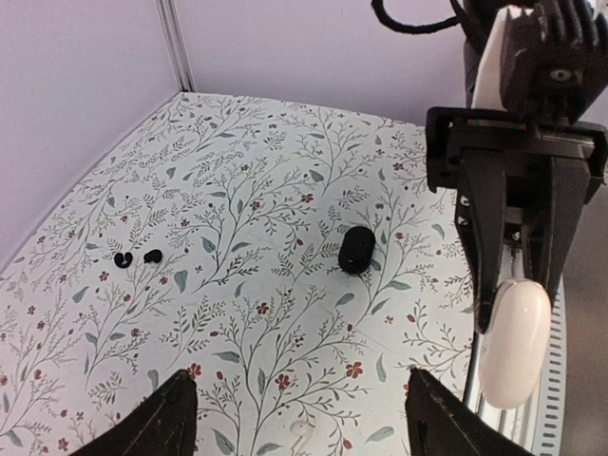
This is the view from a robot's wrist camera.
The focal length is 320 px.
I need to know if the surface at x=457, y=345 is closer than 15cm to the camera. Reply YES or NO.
NO.
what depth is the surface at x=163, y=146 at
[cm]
58.5cm.
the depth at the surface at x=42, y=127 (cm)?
45.0cm.
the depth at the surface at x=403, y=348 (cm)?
31.7cm.
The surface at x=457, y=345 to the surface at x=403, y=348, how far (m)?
0.063m.
